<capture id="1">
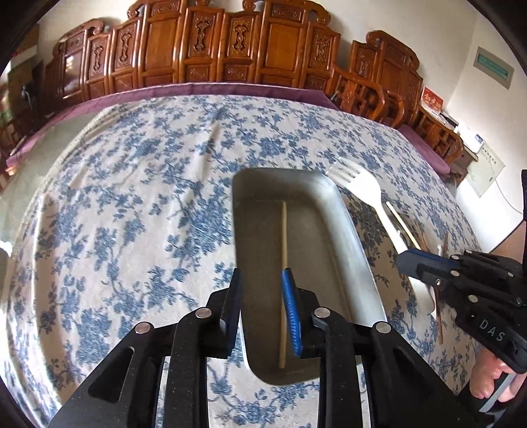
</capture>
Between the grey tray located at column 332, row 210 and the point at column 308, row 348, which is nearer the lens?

That's the point at column 308, row 348.

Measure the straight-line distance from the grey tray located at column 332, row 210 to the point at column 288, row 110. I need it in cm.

roughly 37.7 cm

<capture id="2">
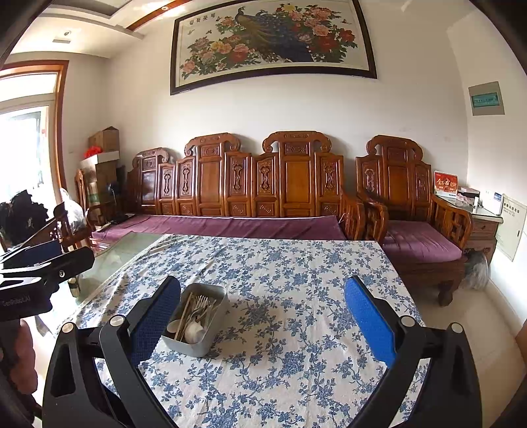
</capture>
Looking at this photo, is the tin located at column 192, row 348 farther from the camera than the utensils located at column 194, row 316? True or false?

False.

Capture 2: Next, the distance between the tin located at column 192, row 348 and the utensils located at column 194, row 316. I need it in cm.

Roughly 13.2 cm in a straight line.

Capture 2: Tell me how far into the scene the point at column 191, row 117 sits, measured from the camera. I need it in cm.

The depth is 155.4 cm.

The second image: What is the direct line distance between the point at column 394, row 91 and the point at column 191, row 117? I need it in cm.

Roughly 175.8 cm.

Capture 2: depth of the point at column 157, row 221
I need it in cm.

156.5 cm.

